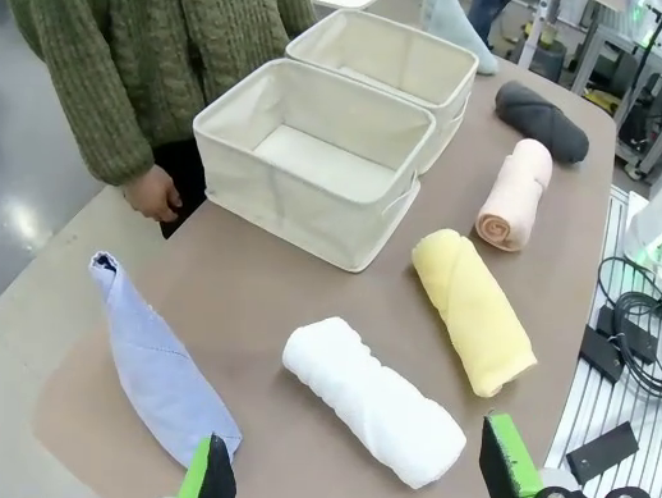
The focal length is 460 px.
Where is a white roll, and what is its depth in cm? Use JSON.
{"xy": [405, 430], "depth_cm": 45.7}
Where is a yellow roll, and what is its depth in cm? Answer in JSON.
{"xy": [488, 337], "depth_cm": 51.2}
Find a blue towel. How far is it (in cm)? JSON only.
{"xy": [182, 409], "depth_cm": 45.6}
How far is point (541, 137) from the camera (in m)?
0.76
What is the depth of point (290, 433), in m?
0.53
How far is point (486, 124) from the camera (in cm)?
81.1
